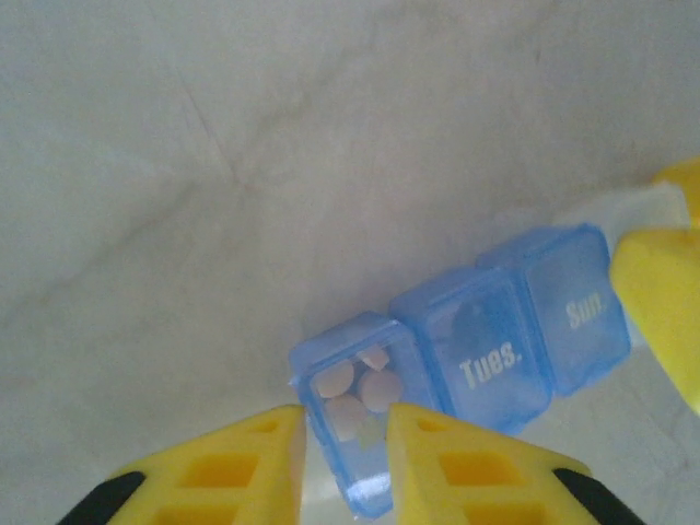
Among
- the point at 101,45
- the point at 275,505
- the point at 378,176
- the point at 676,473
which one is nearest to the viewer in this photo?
the point at 275,505

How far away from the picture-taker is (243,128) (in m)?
0.101

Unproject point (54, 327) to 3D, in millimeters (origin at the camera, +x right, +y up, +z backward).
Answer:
(-62, -14, -92)

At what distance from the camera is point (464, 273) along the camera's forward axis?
112 mm

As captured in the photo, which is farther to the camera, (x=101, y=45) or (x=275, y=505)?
(x=101, y=45)

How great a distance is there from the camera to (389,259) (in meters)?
0.115

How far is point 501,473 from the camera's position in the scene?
0.069 m

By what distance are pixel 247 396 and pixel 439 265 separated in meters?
0.061

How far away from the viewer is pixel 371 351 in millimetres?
93

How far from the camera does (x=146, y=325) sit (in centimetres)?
9.7

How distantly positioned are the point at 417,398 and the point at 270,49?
8.7cm

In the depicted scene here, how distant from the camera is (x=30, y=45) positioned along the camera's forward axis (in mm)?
86

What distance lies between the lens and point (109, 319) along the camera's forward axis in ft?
0.311

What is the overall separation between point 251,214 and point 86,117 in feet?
0.130

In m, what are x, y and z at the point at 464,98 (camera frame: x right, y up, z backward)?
(0.033, 0.046, -0.118)

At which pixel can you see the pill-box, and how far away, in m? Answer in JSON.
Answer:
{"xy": [492, 350], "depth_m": 0.101}

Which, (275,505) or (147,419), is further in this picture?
(147,419)
